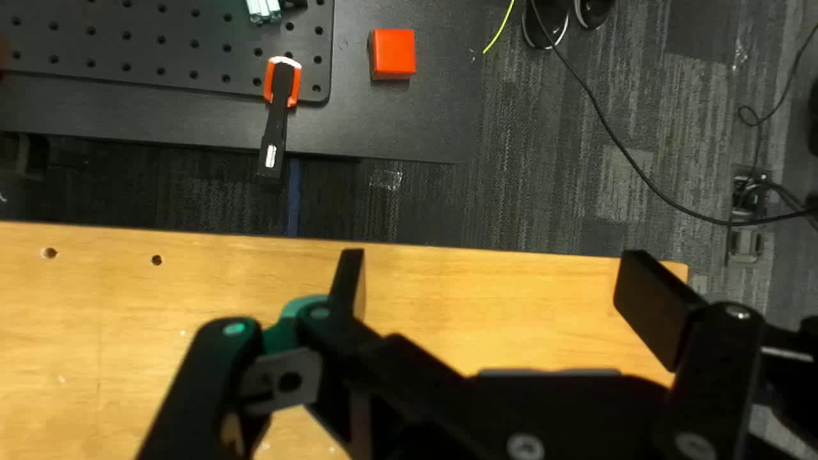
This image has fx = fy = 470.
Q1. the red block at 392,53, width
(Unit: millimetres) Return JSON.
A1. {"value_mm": 43}

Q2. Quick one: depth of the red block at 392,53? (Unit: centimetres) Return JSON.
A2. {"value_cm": 42.7}

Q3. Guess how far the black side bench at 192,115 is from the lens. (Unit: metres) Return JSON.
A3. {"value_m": 0.410}

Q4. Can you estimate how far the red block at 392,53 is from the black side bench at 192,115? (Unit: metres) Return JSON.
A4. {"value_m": 0.186}

